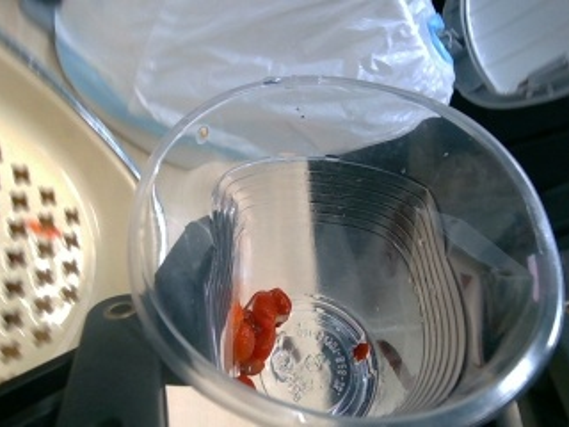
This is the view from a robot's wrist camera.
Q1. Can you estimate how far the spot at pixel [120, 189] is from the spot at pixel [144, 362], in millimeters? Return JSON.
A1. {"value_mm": 125}

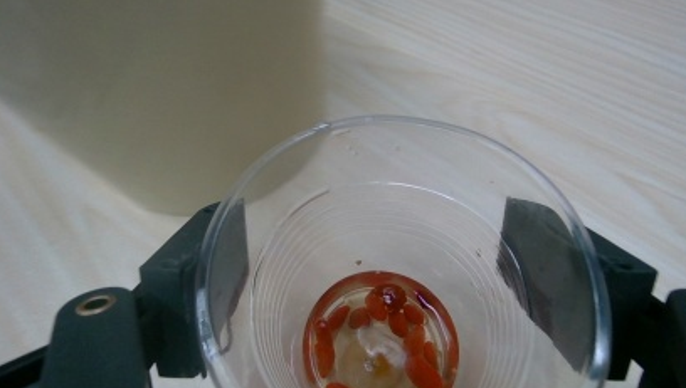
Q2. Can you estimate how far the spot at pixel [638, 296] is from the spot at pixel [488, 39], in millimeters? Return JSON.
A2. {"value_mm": 231}

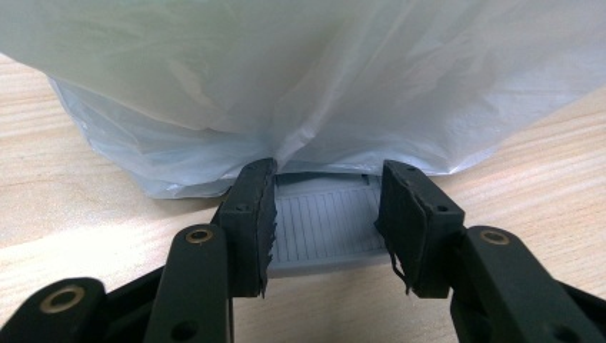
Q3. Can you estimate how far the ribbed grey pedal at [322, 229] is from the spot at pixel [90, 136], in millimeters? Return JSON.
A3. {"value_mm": 77}

